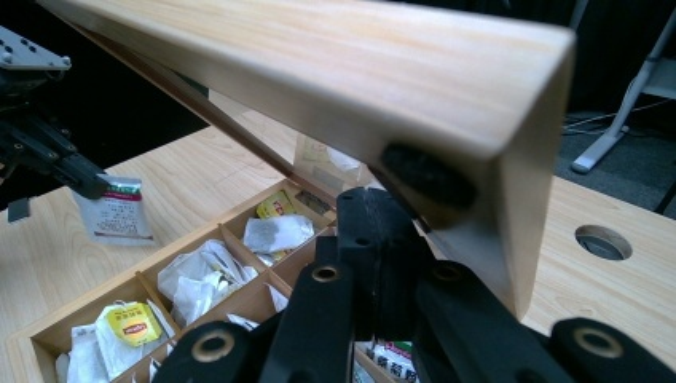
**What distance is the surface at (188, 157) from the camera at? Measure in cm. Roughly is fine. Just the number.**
51

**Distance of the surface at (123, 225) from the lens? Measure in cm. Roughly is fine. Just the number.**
34

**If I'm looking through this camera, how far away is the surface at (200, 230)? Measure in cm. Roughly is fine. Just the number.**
29

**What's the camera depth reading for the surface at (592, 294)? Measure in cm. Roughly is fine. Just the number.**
31

